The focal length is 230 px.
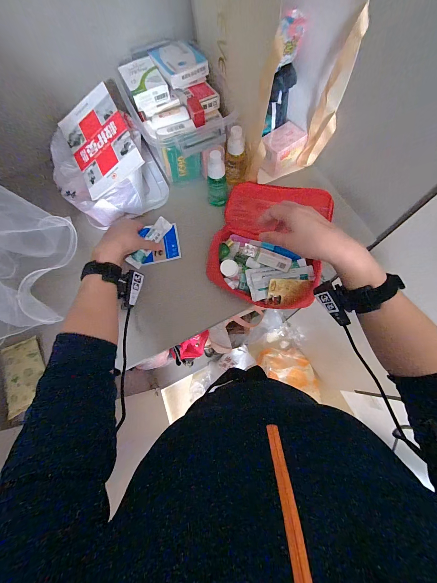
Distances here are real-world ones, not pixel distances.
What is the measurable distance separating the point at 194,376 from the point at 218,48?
1.45 metres

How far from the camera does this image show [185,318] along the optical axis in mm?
610

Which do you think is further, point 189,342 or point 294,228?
point 189,342

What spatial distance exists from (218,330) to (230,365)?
398mm

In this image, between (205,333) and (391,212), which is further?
(205,333)

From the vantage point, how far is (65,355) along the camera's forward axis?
0.978 ft

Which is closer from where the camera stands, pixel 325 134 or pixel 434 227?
pixel 434 227

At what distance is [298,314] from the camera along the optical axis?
4.177 feet

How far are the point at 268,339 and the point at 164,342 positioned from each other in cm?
111.9

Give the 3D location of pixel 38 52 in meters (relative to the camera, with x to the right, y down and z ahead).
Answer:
(-0.360, -0.479, 0.470)

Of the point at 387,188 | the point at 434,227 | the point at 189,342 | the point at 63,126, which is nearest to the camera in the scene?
the point at 434,227

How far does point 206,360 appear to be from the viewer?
146.5cm

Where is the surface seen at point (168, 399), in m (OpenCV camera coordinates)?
(-0.326, 0.701, 1.524)

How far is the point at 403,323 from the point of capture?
0.33 meters

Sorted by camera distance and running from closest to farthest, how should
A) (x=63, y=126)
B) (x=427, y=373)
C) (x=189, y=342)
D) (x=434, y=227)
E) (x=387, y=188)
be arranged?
(x=427, y=373), (x=434, y=227), (x=387, y=188), (x=63, y=126), (x=189, y=342)

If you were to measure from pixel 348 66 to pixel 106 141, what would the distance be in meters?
0.47

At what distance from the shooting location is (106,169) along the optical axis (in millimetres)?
490

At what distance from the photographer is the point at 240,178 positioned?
1.840 feet

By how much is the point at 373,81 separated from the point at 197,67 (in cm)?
32.8

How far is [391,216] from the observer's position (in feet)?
1.59

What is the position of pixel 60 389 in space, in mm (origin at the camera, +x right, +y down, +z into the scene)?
(-185, 115, 275)

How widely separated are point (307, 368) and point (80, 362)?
1463 millimetres

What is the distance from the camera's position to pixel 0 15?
41.4 centimetres
